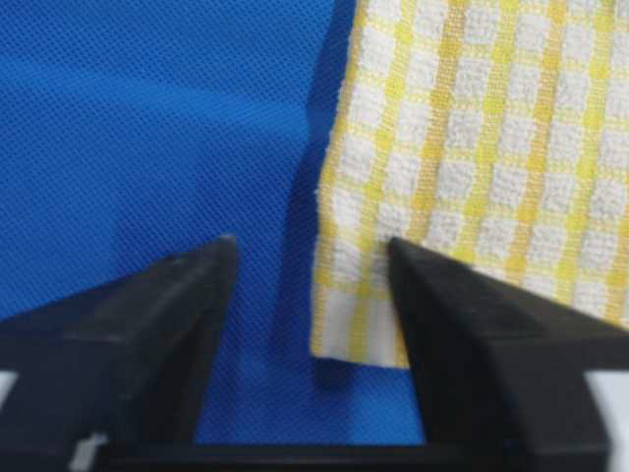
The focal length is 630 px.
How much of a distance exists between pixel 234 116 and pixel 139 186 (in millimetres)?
30

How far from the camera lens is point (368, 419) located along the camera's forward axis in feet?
0.541

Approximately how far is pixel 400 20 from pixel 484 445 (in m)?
0.110

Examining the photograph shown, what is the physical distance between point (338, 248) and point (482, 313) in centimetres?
5.5

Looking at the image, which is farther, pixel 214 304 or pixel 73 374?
pixel 214 304

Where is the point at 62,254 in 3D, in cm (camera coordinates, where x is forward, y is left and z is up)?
(16.0, 6.2, -0.6)

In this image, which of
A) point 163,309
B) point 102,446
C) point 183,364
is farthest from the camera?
point 183,364

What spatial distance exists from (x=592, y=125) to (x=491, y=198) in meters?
0.033

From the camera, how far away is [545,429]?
87 millimetres

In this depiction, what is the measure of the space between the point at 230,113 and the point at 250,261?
0.126 ft

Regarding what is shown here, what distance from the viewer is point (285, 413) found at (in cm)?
16.3

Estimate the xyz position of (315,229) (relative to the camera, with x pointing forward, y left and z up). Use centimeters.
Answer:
(16.3, -0.3, 0.1)

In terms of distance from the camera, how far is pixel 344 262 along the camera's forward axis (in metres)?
0.156

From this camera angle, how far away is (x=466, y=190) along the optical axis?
16.3 centimetres

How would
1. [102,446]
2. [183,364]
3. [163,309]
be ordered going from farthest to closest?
1. [183,364]
2. [163,309]
3. [102,446]

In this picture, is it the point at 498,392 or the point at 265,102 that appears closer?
the point at 498,392

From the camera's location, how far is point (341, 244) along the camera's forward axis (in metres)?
0.155

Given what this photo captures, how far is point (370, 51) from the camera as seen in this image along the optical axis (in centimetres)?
15.9

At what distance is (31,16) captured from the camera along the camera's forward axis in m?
0.159

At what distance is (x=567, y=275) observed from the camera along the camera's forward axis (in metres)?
0.164

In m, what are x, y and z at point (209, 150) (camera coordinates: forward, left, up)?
(0.162, 0.024, 0.021)

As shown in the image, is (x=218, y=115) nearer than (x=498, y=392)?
No
